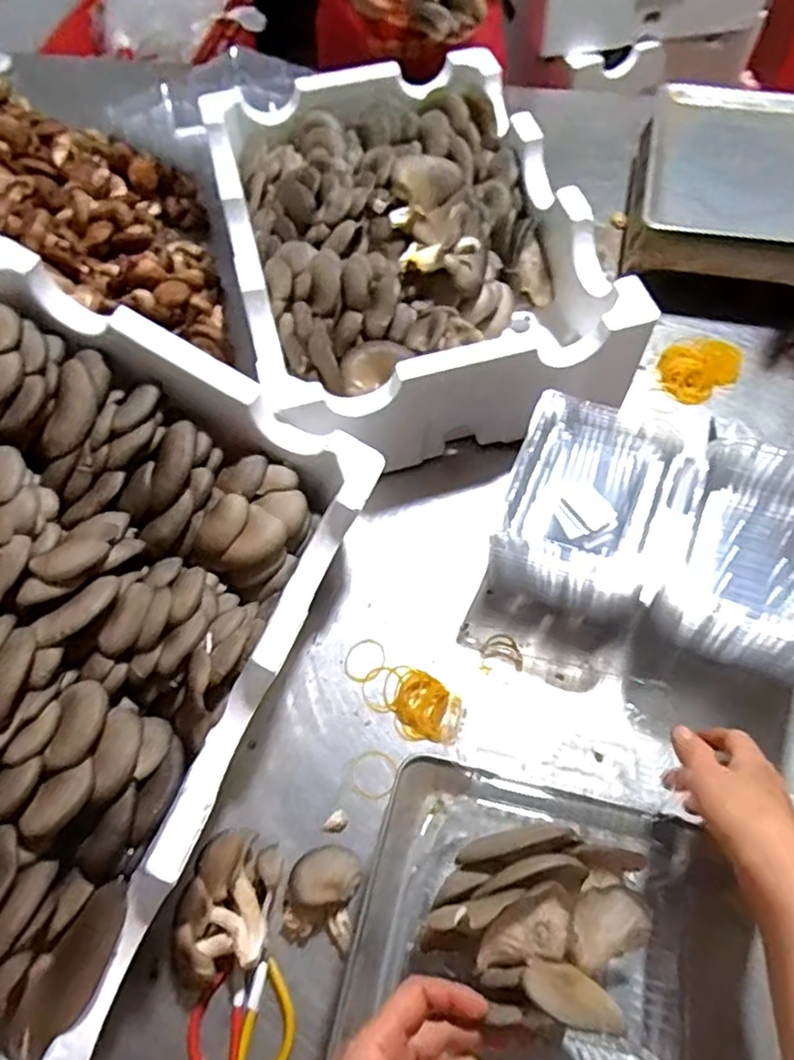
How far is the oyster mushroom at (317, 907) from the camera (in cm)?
60.0
